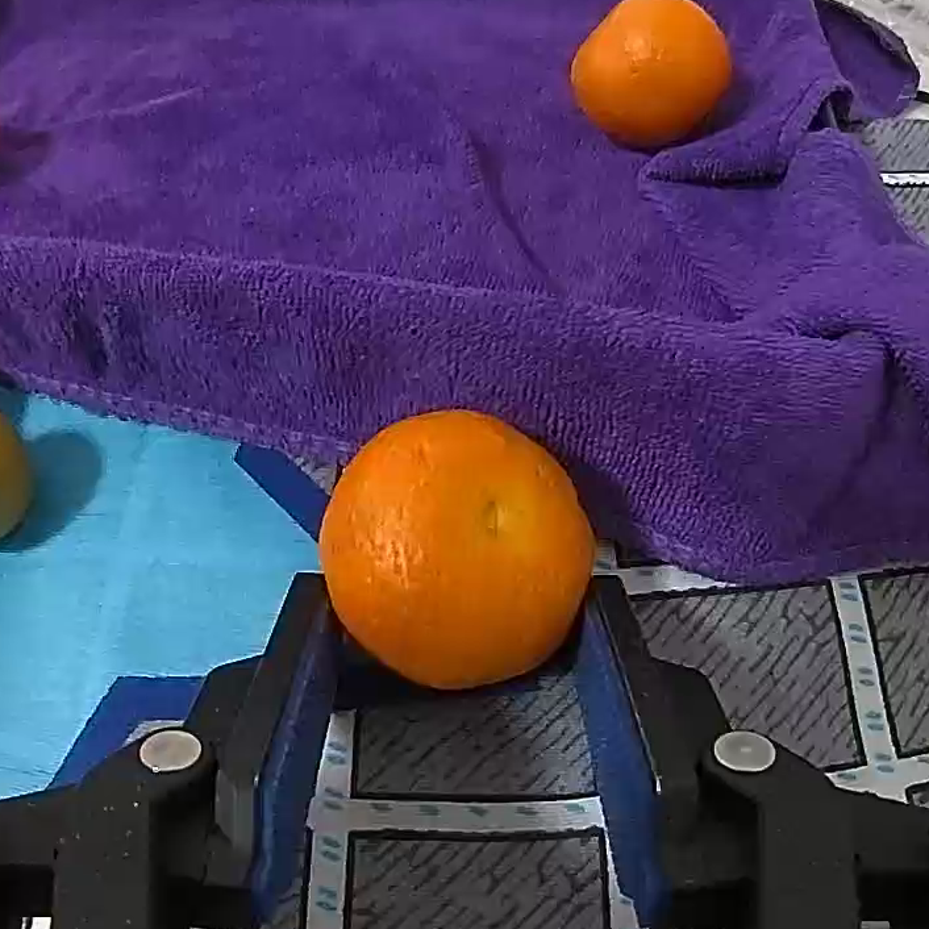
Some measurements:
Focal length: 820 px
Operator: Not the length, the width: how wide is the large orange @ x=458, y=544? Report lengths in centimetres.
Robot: approximately 4 cm
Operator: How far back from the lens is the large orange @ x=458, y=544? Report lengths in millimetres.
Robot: approximately 101 mm
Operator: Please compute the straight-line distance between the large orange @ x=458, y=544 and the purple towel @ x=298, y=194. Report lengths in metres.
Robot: approximately 0.12 m
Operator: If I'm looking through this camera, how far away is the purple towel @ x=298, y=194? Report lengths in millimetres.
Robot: approximately 196 mm
